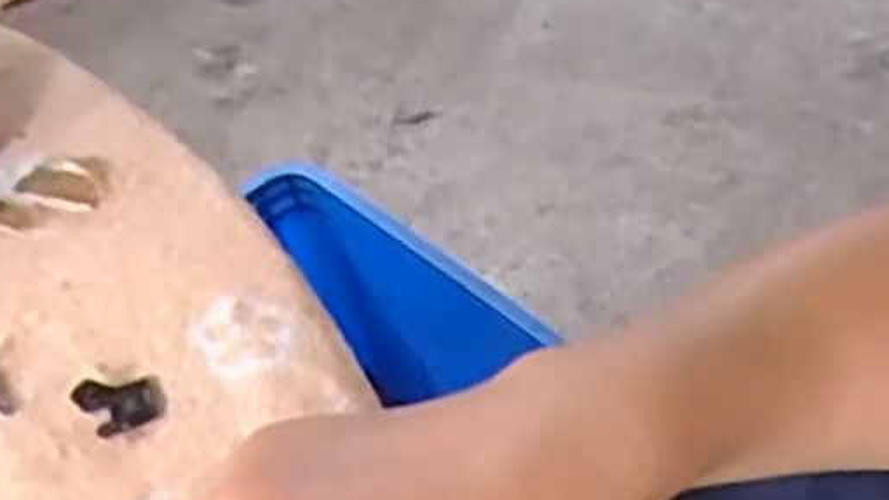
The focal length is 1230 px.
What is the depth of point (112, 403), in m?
0.369
